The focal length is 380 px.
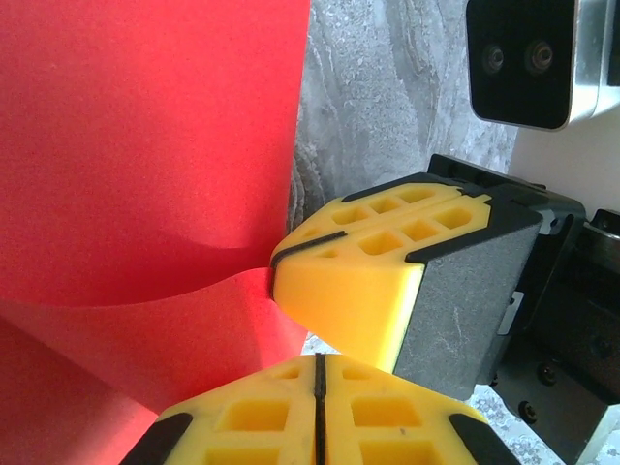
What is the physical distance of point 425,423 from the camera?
6.1 centimetres

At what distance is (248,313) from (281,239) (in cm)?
3.0

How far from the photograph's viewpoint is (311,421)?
6.2 cm

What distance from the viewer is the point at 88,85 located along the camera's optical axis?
0.069 meters

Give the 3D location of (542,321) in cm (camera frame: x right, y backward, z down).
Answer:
(7.1, -11.7, 2.7)

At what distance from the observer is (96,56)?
2.75 inches

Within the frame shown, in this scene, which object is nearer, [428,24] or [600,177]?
[600,177]

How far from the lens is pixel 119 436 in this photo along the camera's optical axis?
0.086 metres

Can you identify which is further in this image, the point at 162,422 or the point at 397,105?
the point at 397,105

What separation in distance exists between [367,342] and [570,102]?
0.087 metres

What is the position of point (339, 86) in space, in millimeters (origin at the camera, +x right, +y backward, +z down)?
(9, -143, -55)

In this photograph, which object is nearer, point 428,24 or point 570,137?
point 570,137

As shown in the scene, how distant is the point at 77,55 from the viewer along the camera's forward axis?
67 mm

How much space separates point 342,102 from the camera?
147 millimetres

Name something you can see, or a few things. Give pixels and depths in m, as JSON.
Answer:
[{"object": "paper", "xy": [144, 146], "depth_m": 0.081}]

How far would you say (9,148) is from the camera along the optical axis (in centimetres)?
6.1

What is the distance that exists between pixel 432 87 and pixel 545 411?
0.190 meters

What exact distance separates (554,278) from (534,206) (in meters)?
0.025
